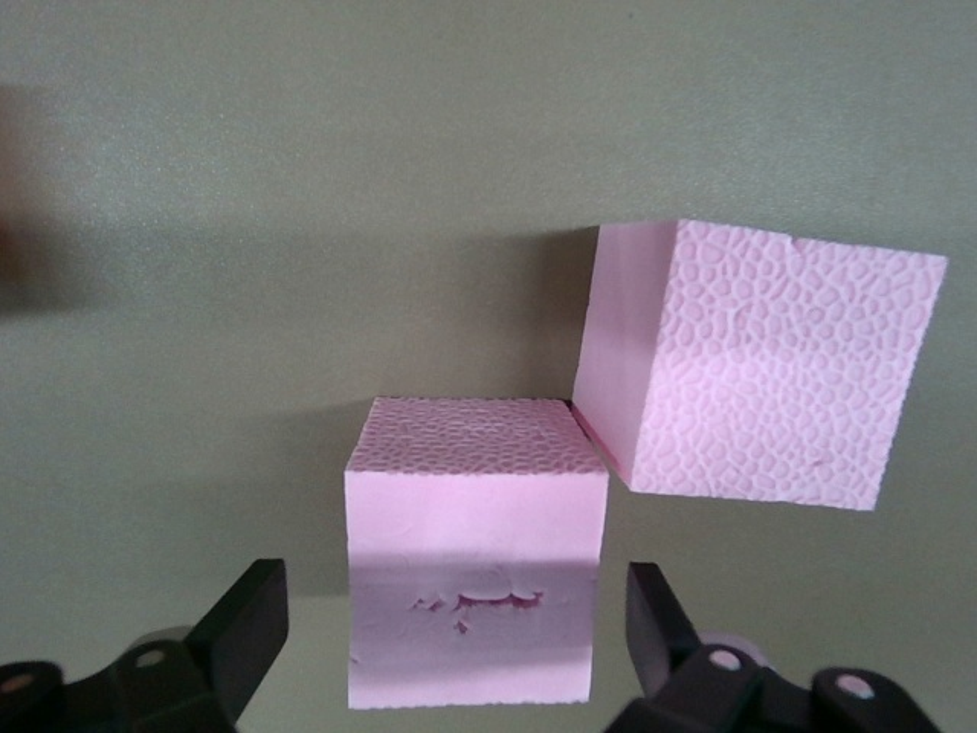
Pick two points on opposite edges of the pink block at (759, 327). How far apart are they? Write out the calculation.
Physical size: about 5.9 cm
Endpoints: (735, 496), (773, 233)
Size in the image = sqrt((773 - 735)^2 + (496 - 233)^2) = 266 px
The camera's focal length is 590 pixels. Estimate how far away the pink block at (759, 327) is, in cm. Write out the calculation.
Depth = focal length * physical size / size in the image = 590 * 5.9 / 266 = 13.1 cm
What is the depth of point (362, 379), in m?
0.185
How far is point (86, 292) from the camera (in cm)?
17.3
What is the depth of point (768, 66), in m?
0.170
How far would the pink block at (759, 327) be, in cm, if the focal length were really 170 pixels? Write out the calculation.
Depth = focal length * physical size / size in the image = 170 * 5.9 / 266 = 3.8 cm
